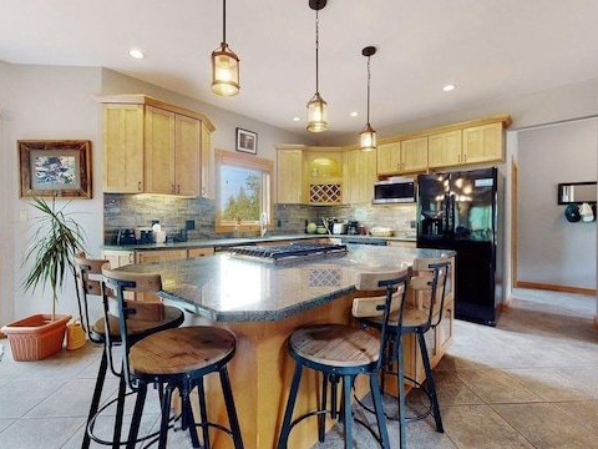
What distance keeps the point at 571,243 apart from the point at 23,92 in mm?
7675

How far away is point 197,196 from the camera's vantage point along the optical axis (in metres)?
3.64

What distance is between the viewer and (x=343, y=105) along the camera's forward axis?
4172 mm

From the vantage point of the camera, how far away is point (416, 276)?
163cm

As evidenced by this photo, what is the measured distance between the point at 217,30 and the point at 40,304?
10.2 feet

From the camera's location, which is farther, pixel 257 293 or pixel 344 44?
pixel 344 44

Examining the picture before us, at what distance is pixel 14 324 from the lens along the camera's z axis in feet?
8.34

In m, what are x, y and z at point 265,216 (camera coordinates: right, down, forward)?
(-0.53, -0.13, 4.86)

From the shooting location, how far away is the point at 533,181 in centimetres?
539

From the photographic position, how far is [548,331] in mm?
3325

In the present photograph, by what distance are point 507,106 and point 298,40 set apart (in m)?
2.93

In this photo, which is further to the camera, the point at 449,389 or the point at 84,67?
the point at 84,67

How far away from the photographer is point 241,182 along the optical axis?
4.61m

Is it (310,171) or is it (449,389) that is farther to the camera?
(310,171)

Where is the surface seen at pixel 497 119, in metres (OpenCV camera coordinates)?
(2.40, -1.27, 3.75)

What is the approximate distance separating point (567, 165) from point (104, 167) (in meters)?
6.71

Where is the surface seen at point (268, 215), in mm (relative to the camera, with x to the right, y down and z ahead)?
(-500, -149, 4933)

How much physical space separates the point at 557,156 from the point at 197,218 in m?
5.86

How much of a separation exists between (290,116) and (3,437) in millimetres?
4295

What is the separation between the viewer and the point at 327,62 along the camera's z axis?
3.01 metres

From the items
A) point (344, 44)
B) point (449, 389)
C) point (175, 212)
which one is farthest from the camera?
point (175, 212)

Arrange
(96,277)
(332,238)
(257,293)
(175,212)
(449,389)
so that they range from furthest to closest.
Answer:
(332,238), (175,212), (449,389), (96,277), (257,293)

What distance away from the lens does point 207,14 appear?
2.29 m
